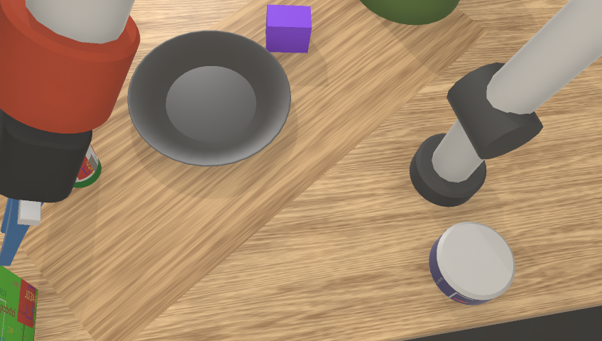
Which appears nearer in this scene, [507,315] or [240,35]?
[507,315]

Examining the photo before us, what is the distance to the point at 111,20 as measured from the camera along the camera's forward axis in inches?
10.26

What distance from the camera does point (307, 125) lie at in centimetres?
64.9

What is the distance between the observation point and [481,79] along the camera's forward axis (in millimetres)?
487

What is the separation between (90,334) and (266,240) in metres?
0.198

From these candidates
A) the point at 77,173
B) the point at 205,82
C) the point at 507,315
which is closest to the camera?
the point at 77,173

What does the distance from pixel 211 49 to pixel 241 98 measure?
7.7cm

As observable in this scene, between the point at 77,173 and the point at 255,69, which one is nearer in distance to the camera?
the point at 77,173

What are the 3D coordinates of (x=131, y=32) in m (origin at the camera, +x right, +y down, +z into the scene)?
(-0.091, -0.075, 0.287)

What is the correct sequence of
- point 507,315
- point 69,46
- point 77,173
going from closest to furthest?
point 69,46 < point 77,173 < point 507,315

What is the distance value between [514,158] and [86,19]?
54.8 centimetres

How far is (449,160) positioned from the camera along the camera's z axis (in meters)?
0.566

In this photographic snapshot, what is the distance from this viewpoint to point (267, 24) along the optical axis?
0.653 meters

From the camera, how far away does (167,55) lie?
654 mm

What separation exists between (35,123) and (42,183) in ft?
0.134

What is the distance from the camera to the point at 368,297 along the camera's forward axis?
0.565 metres

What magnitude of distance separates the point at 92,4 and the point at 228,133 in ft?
1.256

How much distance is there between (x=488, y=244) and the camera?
567 millimetres

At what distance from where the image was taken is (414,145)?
652mm

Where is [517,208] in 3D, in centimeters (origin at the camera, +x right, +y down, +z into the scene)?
(25.5, 4.5, 62.8)

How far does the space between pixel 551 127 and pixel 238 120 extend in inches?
15.70

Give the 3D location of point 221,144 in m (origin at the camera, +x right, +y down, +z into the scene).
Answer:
(-0.093, -0.030, 0.619)

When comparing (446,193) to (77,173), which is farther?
(446,193)
